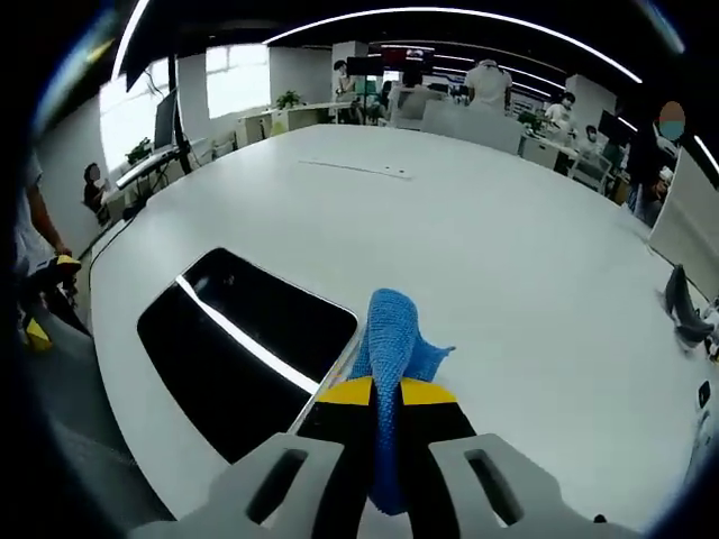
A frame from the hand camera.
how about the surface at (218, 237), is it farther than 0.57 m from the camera No.
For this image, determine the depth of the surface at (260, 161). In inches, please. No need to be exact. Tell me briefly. The surface at (260, 161) appears at a camera distance of 22 in.
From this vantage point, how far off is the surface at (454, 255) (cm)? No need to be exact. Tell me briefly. Seen from the camera, the surface at (454, 255) lies at a depth of 26 cm.
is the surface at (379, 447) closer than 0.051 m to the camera No.
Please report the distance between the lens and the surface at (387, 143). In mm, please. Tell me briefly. The range from the camera to the surface at (387, 143) is 668 mm.
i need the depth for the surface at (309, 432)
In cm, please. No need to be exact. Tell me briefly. The z-distance from the camera to the surface at (309, 432) is 6 cm.
